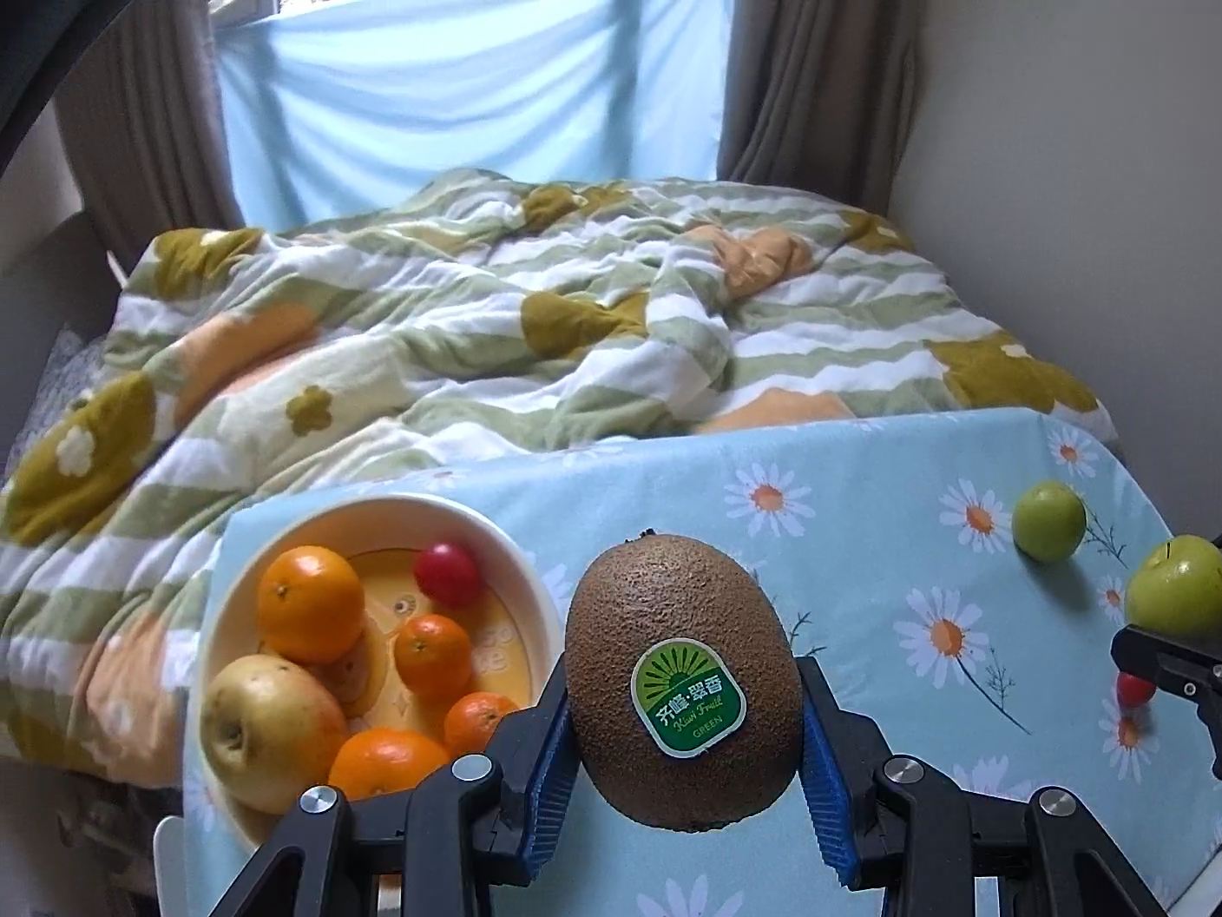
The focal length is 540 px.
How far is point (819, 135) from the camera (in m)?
1.07
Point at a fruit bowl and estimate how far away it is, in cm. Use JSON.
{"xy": [512, 624], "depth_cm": 24.3}
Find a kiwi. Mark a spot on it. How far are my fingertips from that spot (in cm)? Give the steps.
Where the fingertips would meet: at (689, 670), depth ≈ 13.1 cm
Kiwi: at (686, 699), depth ≈ 9.0 cm
Forward = object depth - fingertip depth = 9.0 - 13.1 = -4.1 cm
Right of the fingertips ≈ 0.0 cm
Down from the fingertips ≈ -0.6 cm
Straight-line distance = √(forward² + right² + down²) = √((-4.1)² + 0.0² + (-0.6)²) = 4.1 cm
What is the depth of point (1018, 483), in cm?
34.4
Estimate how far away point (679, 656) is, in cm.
9.2
